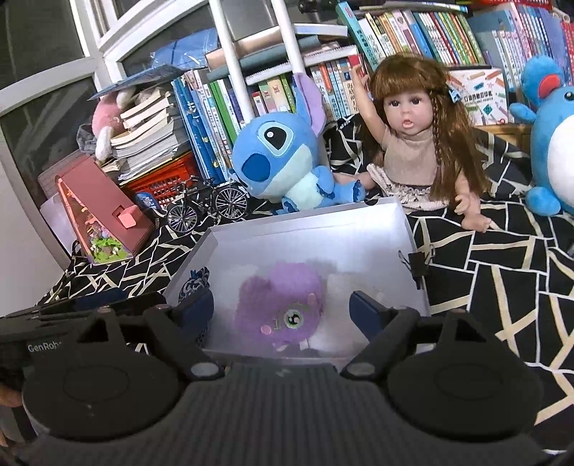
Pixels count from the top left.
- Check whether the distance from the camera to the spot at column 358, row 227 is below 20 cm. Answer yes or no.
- No.
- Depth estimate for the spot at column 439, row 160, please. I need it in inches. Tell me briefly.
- In this image, the depth of the spot at column 439, row 160 is roughly 11.9 in.
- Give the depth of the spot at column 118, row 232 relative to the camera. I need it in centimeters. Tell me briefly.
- In this image, the depth of the spot at column 118, row 232 is roughly 49.2 cm.
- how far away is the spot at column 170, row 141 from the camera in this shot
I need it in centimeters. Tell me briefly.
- The camera sees the spot at column 170, row 141 at a depth of 47.0 cm.
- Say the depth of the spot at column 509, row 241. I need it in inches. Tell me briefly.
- The depth of the spot at column 509, row 241 is 9.4 in.
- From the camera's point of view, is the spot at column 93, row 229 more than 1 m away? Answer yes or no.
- No.
